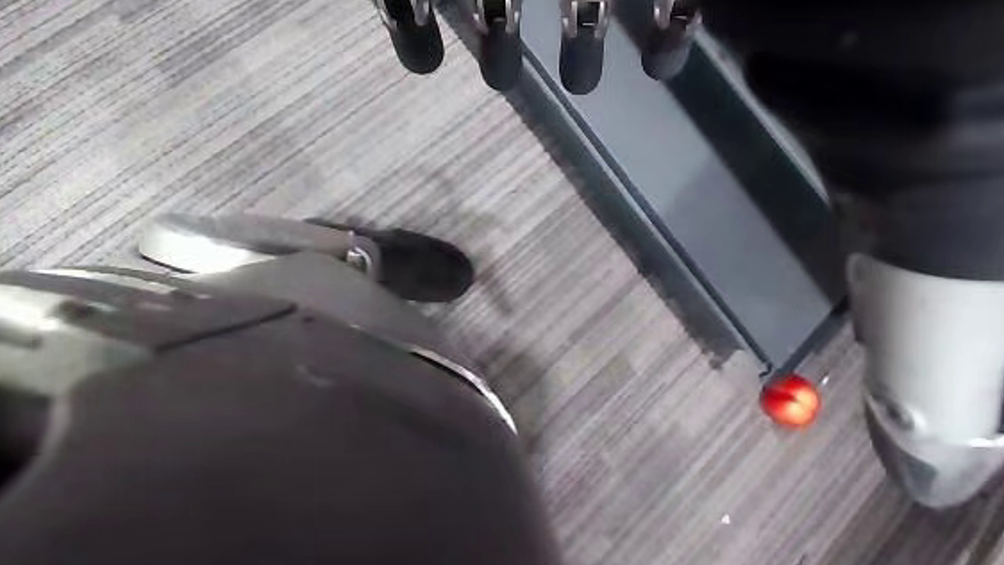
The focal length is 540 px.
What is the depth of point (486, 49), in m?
0.161
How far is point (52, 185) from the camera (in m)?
0.488
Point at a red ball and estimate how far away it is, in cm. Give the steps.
Position in the image: (790, 401)
Endpoints: (773, 420), (810, 383)
Size in pixels = √((810 − 773)² + (420 − 383)²) = 52 px
Real size ≈ 5.7 cm
Distance = focal length × real size ÷ size in pixels = 540 × 5.7 ÷ 52 = 59.2 cm
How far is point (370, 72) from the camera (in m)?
0.560
